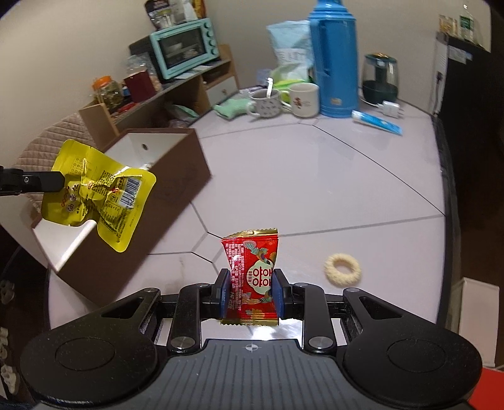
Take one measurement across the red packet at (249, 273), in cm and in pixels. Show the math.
Real size ~ 6.2 cm
Edges: (249, 230), (249, 324)
Apparent size = 324 - 230 = 94 px
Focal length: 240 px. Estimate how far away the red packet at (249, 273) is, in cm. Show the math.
Distance = focal length * real size / apparent size = 240 * 6.2 / 94 = 15.8 cm
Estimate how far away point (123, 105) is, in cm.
98.7
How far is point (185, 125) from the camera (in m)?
1.24
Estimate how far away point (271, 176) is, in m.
0.46
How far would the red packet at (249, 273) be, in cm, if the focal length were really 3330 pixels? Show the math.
Distance = focal length * real size / apparent size = 3330 * 6.2 / 94 = 219.6 cm
